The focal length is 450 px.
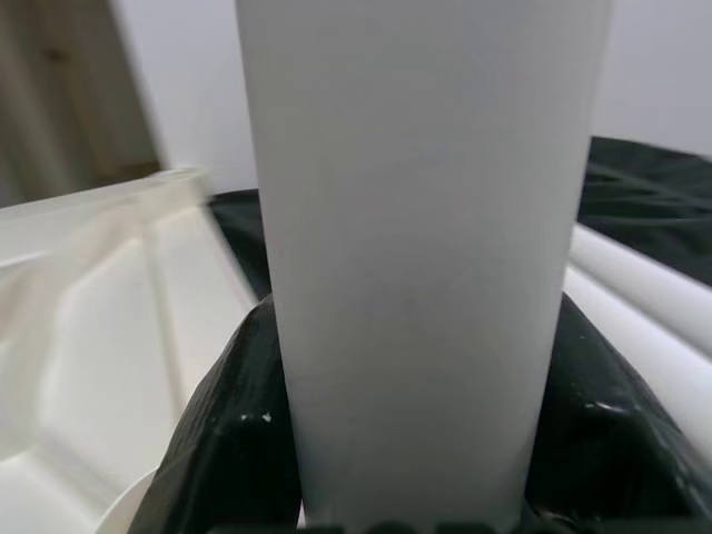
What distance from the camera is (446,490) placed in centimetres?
5.9

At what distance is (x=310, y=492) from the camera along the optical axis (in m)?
0.064

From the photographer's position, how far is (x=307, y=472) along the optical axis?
0.206ft

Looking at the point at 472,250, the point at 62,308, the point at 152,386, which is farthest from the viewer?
the point at 62,308

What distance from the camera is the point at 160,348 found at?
27.8 centimetres

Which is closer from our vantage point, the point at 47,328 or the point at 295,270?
the point at 295,270

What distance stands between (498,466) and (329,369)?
0.026m

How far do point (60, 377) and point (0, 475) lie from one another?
0.233 ft

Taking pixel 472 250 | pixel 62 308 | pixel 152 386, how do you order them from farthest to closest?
pixel 62 308 > pixel 152 386 > pixel 472 250

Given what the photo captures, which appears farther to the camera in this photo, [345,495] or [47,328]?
[47,328]

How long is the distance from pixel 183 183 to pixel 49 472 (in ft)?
1.334

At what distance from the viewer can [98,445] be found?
20.6 centimetres

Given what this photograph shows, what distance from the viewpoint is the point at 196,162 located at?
541mm

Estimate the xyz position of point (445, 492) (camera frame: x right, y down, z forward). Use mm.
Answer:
(12, 30, 59)

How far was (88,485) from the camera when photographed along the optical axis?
18.6cm

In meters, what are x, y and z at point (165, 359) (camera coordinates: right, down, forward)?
(-0.115, 0.059, 0.269)

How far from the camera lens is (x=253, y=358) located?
0.063 metres

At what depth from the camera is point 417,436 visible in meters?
0.056

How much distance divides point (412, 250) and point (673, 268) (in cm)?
31.5

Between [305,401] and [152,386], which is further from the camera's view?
[152,386]

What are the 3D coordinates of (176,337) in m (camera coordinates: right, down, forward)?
(-0.118, 0.049, 0.292)

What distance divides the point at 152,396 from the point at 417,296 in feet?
0.749

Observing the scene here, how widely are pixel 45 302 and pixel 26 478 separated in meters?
0.193
